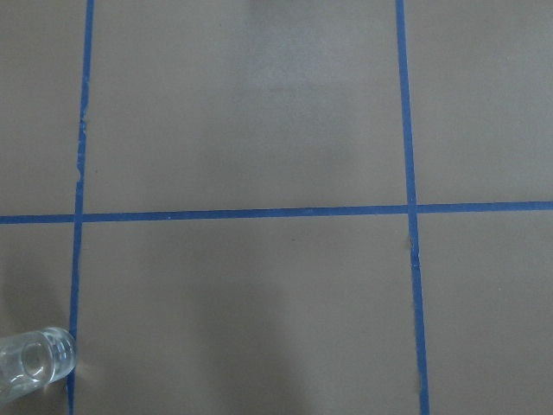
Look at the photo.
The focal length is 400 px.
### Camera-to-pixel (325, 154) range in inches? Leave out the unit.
18.9

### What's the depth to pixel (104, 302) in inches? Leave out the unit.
18.6

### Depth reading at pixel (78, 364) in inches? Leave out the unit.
18.3

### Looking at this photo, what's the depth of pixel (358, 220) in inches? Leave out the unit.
18.4

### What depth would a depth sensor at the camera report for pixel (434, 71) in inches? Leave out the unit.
19.1

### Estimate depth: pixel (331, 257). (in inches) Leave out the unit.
18.3

